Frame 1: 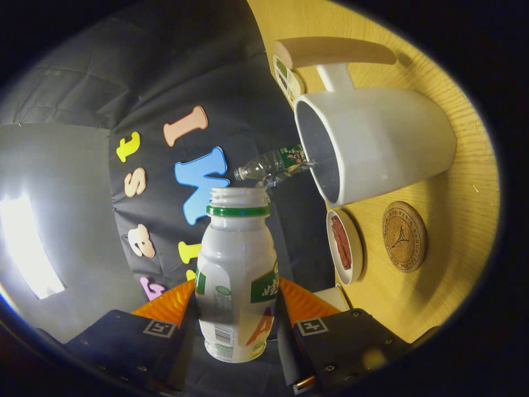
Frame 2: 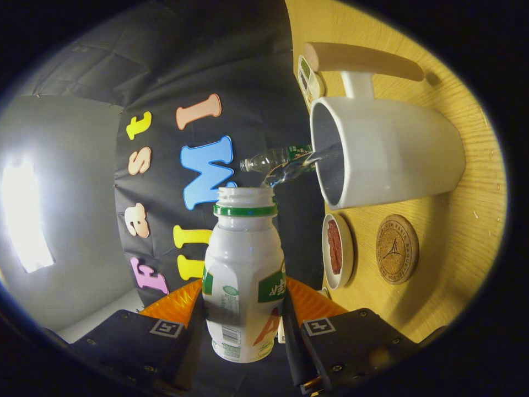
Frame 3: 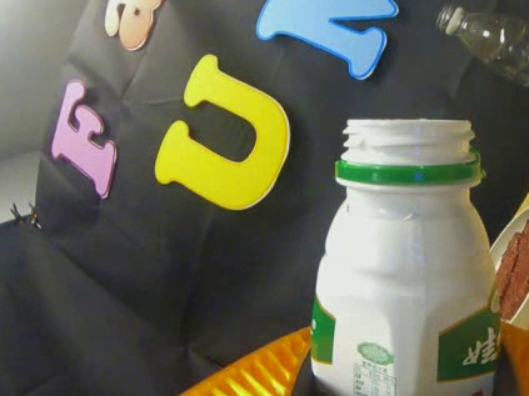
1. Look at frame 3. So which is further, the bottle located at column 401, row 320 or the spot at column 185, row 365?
the spot at column 185, row 365
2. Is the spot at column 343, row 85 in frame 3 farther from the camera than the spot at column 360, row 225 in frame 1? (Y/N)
Y
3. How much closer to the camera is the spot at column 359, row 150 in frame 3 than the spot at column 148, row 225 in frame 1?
80.8 cm
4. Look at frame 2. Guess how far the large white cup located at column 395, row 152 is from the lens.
5.1 cm
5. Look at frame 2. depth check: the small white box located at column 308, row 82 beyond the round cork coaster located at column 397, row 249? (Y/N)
Y
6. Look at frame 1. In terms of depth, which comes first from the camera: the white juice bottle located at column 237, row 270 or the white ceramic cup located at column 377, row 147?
the white ceramic cup
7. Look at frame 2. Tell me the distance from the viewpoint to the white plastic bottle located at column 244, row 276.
8.8 cm
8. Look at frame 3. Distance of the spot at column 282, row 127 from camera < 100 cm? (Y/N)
Y
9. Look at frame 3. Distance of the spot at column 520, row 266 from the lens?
26.7 cm
